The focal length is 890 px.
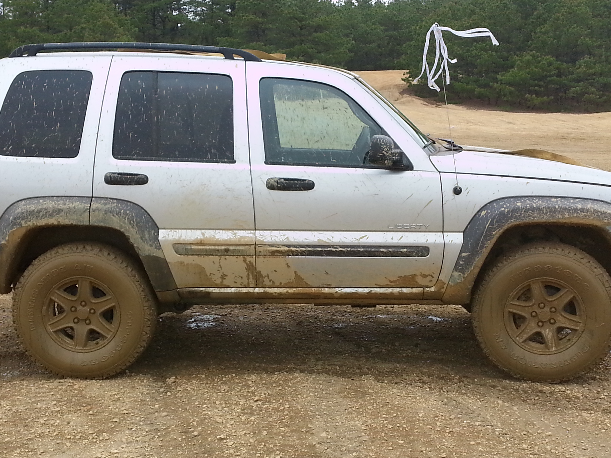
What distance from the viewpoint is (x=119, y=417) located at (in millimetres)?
4958

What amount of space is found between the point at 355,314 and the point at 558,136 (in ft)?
63.1

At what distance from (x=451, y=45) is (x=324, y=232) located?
1155 inches

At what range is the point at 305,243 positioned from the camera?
5440mm

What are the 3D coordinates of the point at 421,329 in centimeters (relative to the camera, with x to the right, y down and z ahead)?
(90, 79, 687)

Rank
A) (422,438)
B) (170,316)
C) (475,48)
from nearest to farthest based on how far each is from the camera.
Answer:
(422,438), (170,316), (475,48)

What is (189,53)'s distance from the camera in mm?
5735

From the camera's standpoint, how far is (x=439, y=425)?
4821 millimetres

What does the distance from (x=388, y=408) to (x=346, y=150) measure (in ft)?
5.22

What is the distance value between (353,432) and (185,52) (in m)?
2.63

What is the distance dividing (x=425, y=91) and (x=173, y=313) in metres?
28.8

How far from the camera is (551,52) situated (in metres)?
33.7

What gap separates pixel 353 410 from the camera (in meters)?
5.04

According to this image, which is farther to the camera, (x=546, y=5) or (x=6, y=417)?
(x=546, y=5)

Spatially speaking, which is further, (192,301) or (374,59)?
(374,59)

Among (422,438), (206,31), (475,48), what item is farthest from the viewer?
(206,31)

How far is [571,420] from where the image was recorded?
4.96 metres

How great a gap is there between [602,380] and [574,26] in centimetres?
2974

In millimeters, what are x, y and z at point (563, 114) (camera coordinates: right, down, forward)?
(9028, -3994, 31270)

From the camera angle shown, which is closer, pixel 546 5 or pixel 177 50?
pixel 177 50

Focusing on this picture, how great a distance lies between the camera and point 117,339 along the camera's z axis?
550 cm

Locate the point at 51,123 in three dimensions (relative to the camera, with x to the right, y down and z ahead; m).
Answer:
(-1.55, -0.64, 5.45)

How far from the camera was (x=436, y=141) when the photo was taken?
617 cm
